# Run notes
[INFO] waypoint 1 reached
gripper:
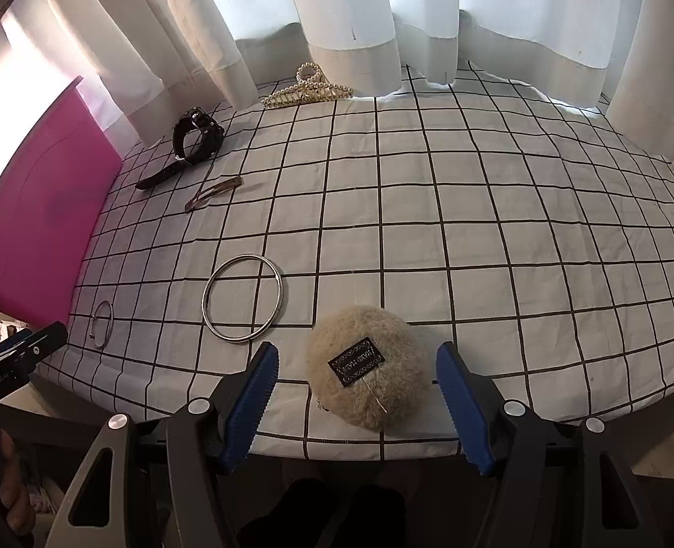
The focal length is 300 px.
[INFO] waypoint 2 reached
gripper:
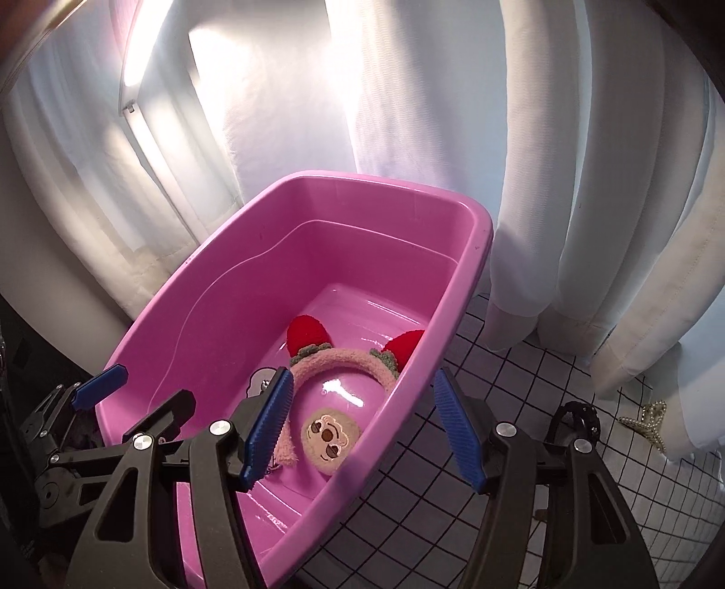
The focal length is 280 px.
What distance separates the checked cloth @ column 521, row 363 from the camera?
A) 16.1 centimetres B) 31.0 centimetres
B) 31.0 centimetres
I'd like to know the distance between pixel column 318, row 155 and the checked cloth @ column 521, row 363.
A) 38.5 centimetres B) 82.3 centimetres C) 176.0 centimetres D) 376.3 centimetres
A) 38.5 centimetres
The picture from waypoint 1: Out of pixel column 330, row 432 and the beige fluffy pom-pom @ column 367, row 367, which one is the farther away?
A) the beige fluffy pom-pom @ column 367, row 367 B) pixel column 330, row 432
B) pixel column 330, row 432
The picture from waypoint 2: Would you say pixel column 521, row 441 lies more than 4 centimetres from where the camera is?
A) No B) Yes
B) Yes
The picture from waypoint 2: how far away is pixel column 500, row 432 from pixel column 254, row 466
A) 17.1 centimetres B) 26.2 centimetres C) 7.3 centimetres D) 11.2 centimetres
C) 7.3 centimetres
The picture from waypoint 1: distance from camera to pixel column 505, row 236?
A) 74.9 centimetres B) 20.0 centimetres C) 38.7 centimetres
B) 20.0 centimetres
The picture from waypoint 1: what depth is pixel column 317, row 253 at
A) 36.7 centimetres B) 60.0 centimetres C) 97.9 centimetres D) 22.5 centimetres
D) 22.5 centimetres
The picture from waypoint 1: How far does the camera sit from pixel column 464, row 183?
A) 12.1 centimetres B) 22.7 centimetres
B) 22.7 centimetres
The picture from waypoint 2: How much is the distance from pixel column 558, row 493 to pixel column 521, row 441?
2.2 centimetres
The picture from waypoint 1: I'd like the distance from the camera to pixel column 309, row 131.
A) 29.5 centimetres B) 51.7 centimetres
A) 29.5 centimetres
